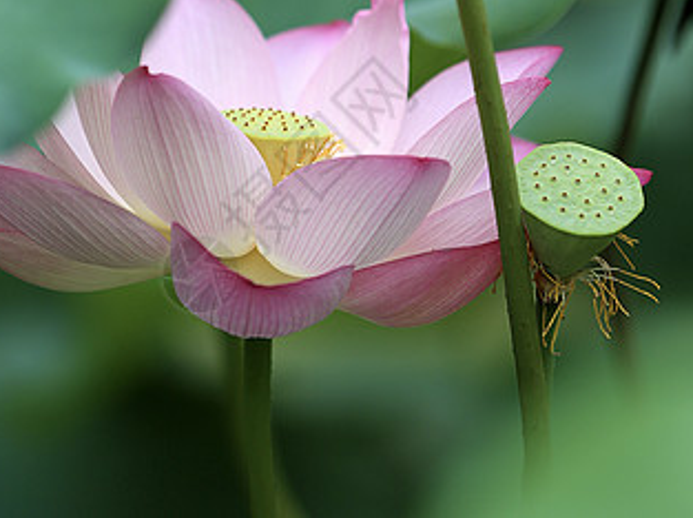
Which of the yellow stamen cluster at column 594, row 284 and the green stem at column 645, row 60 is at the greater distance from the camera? the green stem
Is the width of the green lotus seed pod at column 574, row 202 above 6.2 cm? no
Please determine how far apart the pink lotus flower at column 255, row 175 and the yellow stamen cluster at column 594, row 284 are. 13.1 cm
